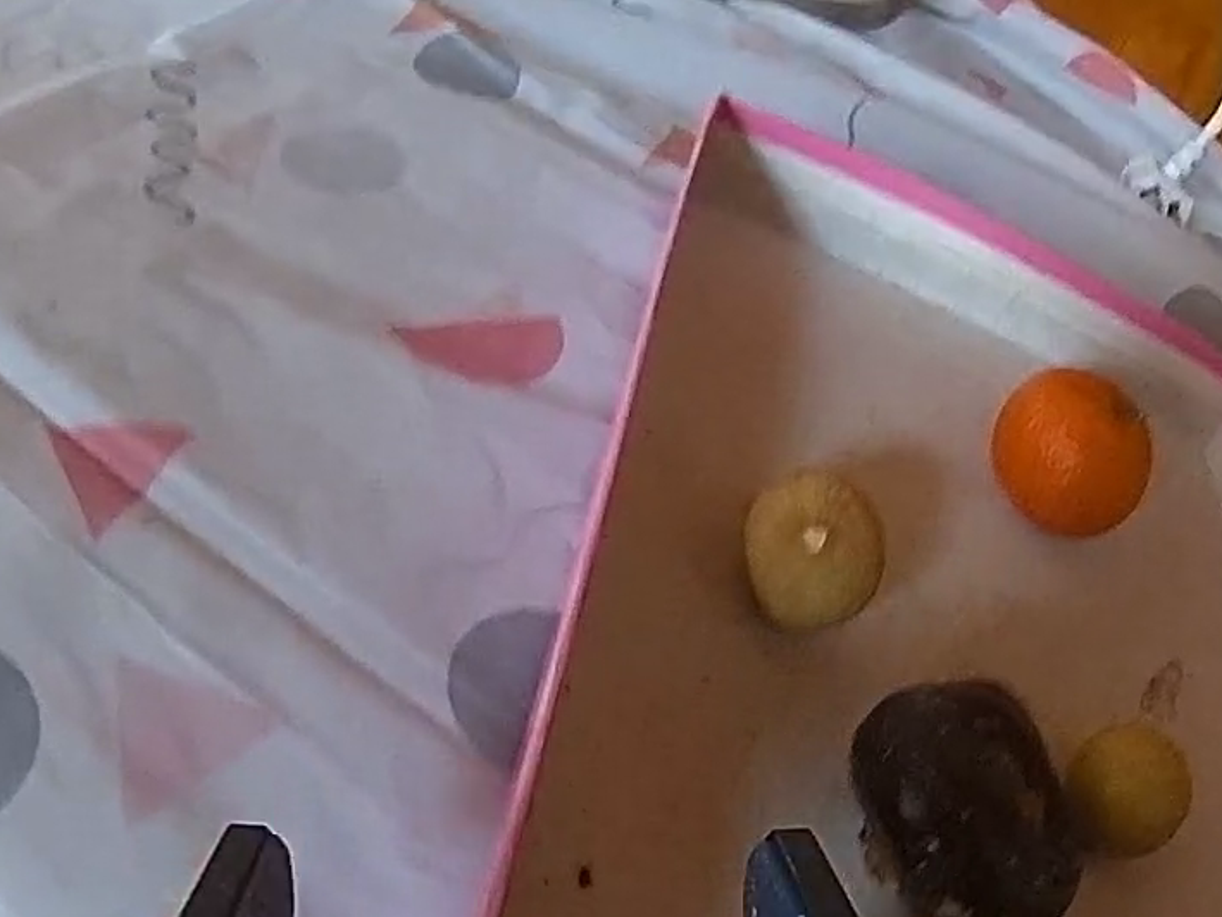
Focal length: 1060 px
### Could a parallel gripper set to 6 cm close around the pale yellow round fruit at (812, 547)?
yes

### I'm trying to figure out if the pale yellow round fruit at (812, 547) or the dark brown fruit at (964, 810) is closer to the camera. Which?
dark brown fruit

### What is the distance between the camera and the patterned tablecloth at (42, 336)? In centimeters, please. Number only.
18.7

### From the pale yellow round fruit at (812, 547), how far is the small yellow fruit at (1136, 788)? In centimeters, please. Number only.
7.8

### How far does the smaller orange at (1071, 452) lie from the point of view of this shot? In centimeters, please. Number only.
21.0

